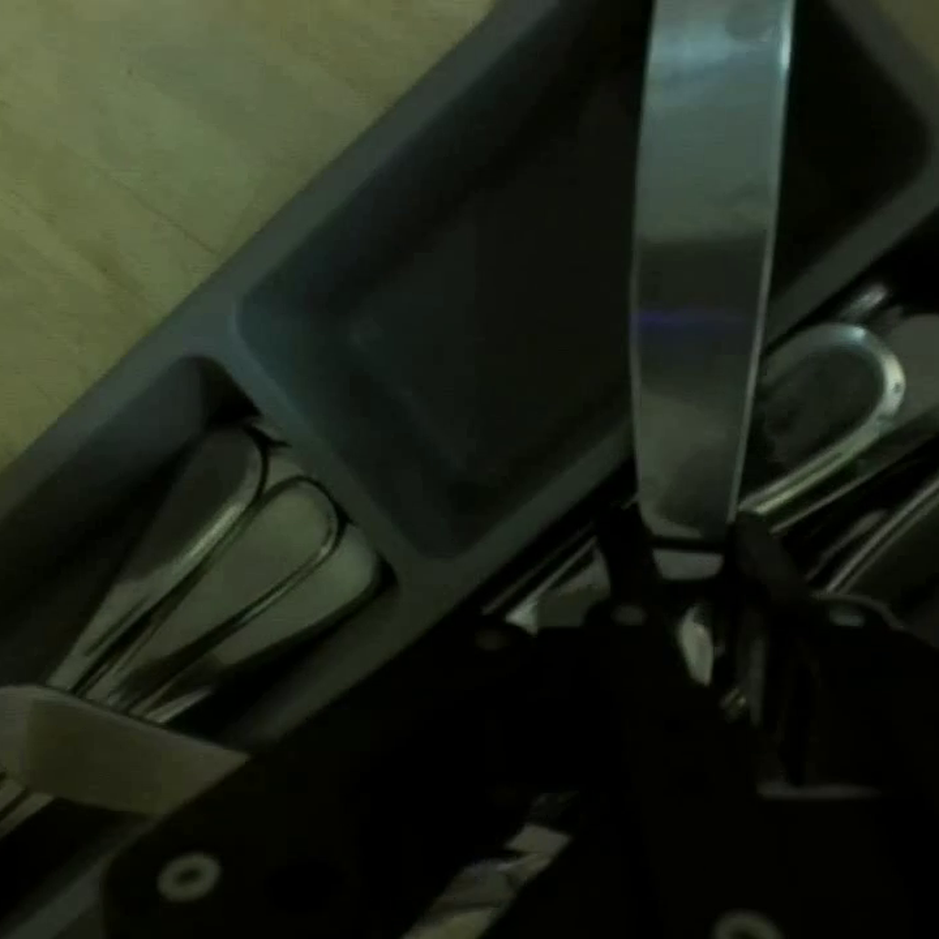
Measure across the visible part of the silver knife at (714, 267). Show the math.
Physical size ~ 1.9 cm
Opposite edges: (631, 261), (770, 271)
Size in the image = sqrt((770 - 631)**2 + (271 - 261)**2) = 139 px
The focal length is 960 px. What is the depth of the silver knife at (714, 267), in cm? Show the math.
Distance from the camera = focal length * physical size / size in the image = 960 * 1.9 / 139 = 13.1 cm
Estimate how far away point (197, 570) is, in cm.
21.2
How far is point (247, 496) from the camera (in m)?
0.209
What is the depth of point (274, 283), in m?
0.178
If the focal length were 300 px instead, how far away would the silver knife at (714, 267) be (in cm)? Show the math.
Distance from the camera = focal length * physical size / size in the image = 300 * 1.9 / 139 = 4.1 cm
